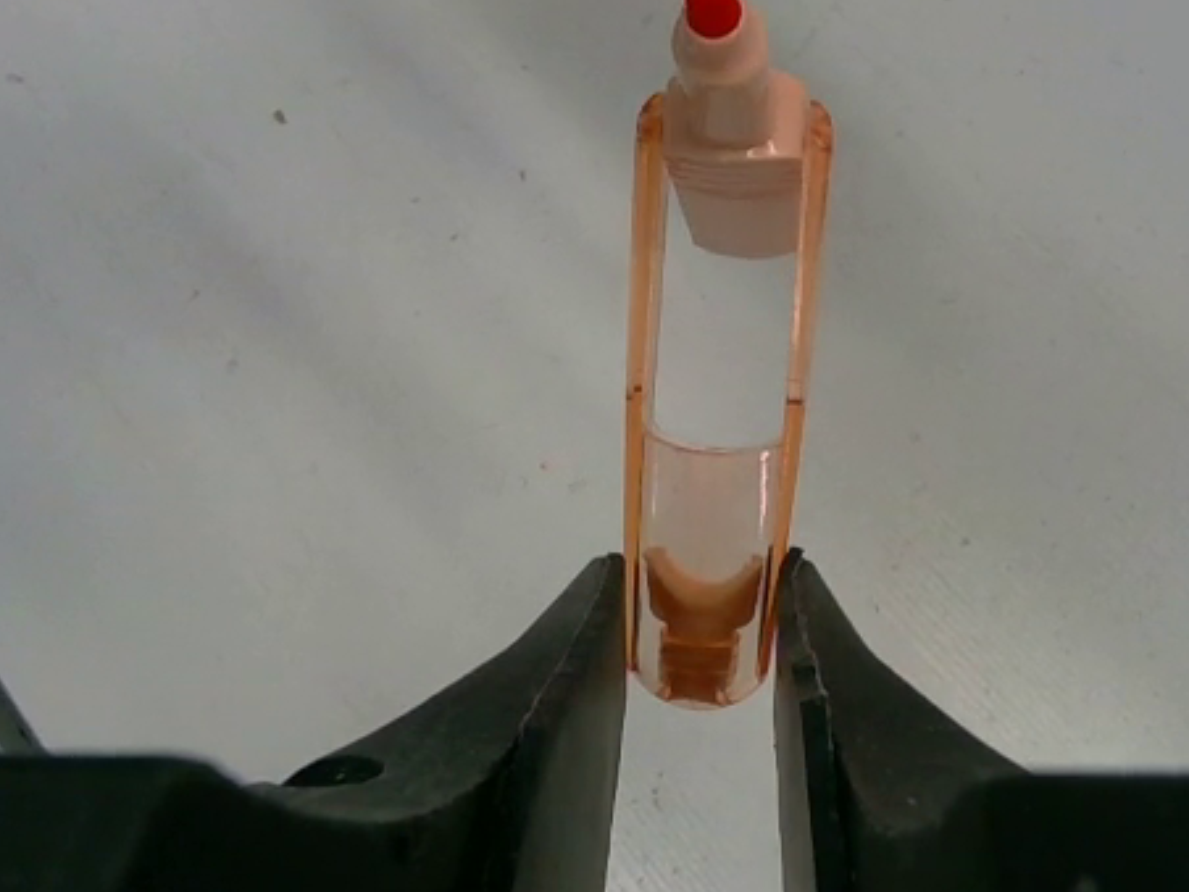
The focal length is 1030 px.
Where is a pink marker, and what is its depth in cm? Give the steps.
Location: (732, 138)
Edge pixels: (681, 701), (747, 7)
Span in the image = √((747 - 681)² + (701 - 7)²) = 697 px
True span ≈ 9.2 cm
Depth = focal length · true span / span in the image = 1030 · 9.2 / 697 = 13.6 cm
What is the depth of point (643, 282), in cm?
13.7
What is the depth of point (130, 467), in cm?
38.3
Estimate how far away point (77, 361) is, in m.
0.395
